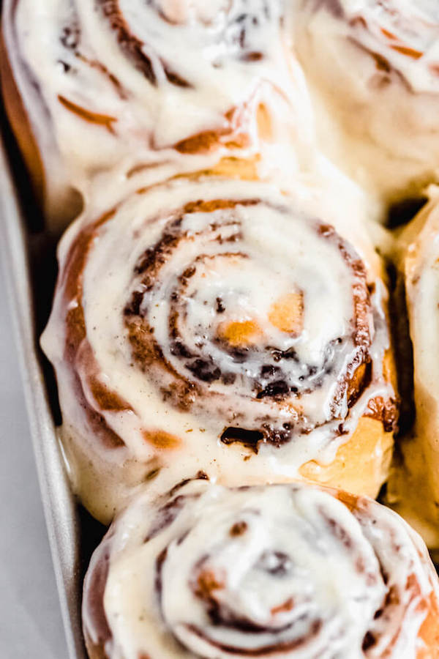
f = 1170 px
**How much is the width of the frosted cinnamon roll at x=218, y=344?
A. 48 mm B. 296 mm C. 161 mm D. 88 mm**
D

